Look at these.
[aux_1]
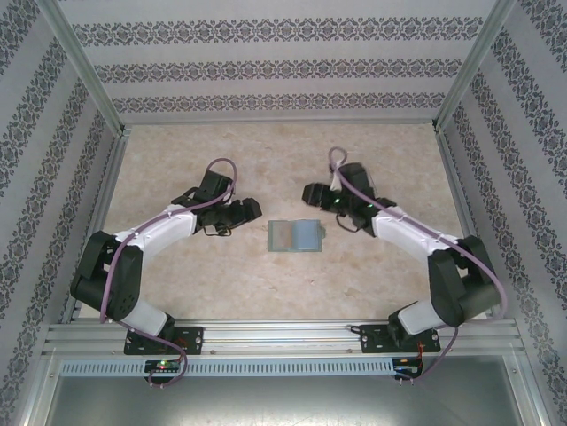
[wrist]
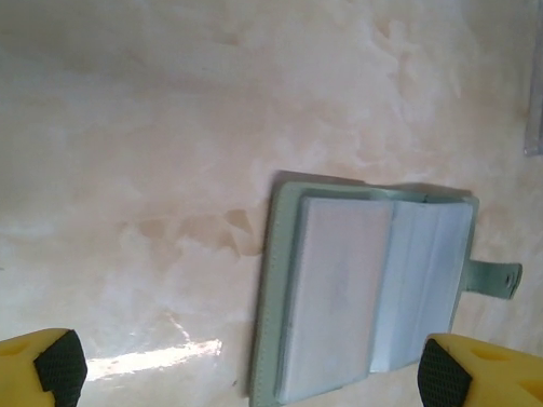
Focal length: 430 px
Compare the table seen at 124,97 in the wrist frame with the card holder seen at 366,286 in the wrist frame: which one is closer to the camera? the table
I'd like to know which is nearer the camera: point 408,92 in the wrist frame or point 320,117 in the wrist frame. point 320,117 in the wrist frame
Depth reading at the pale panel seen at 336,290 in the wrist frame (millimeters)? 203 millimetres
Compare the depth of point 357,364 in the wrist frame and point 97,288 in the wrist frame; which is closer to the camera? point 97,288 in the wrist frame
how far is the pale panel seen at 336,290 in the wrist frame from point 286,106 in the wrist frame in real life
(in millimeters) 89 millimetres
